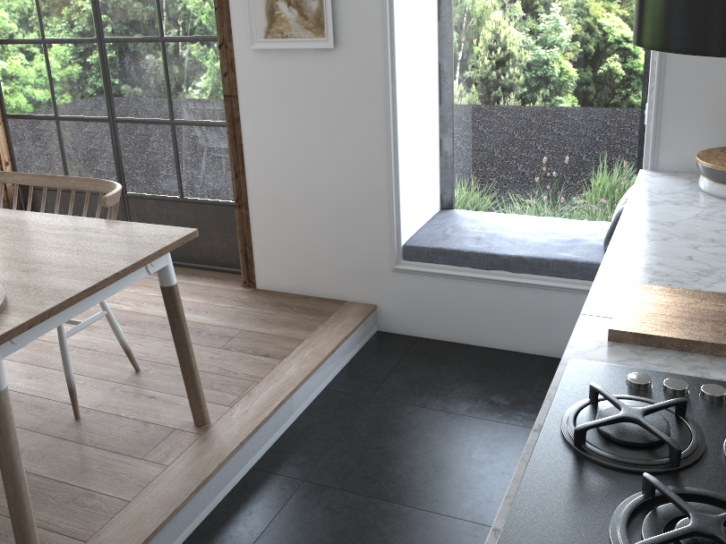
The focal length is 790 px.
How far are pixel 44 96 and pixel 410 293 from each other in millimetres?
2440

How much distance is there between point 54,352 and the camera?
11.7 feet

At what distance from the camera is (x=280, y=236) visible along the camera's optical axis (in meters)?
3.97

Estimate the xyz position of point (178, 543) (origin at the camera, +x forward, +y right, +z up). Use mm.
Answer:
(2551, -585, -864)

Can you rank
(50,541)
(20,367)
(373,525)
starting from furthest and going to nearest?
1. (20,367)
2. (373,525)
3. (50,541)

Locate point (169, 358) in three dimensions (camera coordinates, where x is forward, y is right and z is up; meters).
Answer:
(3.46, -0.84, -0.38)

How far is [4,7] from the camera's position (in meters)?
4.35

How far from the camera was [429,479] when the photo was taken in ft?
9.26

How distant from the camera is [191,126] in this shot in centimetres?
413

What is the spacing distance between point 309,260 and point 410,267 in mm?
541

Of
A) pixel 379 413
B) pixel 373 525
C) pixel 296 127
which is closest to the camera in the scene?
pixel 373 525

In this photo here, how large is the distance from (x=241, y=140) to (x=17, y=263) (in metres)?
1.59

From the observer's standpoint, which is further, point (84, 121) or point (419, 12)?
point (84, 121)

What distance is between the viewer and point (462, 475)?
2833 mm

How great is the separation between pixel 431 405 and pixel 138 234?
4.51ft

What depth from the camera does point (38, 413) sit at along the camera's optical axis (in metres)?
3.08

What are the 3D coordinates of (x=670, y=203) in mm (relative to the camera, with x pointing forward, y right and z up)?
(2731, 1052, 236)

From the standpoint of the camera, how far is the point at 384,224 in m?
3.71

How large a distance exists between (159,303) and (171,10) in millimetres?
1492

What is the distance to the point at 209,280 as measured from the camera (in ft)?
14.1

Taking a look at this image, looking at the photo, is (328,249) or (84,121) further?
(84,121)

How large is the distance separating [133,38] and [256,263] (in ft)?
4.42
